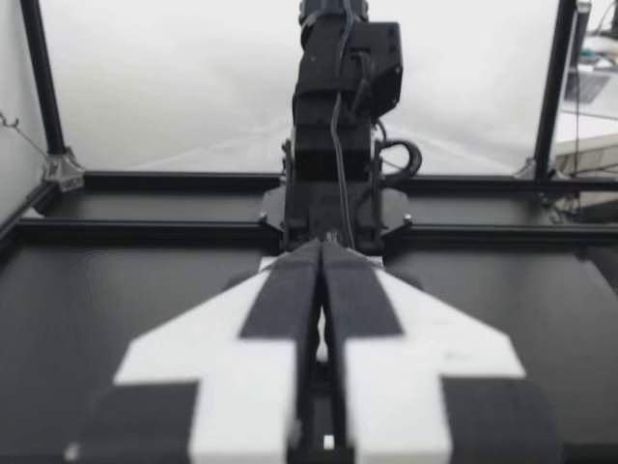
Query: is the spot at pixel (177, 196) further away than 80 inches from cam
Answer in JSON.
Result: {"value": false}
Query: Tell me the distance from the viewpoint to the spot at pixel (562, 366). I need it in inches. Answer in JSON.
Result: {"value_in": 21.9}
Query: Estimate the camera's range to the spot at pixel (217, 194). I need it in inches. Answer in JSON.
Result: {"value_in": 34.6}
